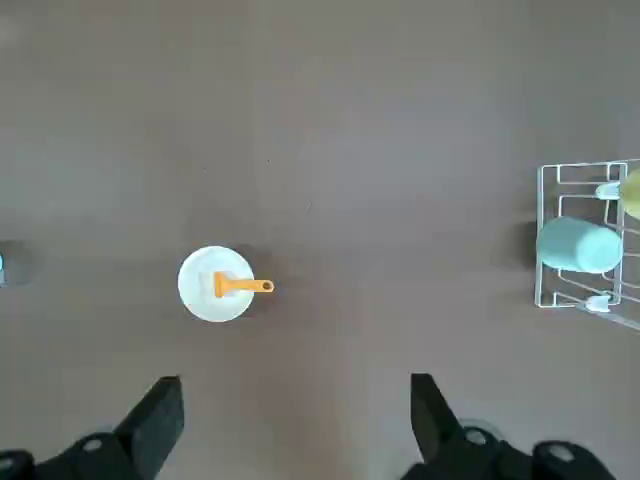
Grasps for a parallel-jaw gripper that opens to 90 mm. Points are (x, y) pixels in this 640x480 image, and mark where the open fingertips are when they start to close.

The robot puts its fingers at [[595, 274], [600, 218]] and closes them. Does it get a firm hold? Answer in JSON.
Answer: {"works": true}

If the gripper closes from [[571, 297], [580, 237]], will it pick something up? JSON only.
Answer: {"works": false, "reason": "finger_hits_object"}

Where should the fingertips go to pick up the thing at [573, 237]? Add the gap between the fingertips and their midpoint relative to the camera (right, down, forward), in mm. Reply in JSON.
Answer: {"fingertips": [[579, 278], [595, 216]], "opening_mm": 84, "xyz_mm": [353, 8, 510]}

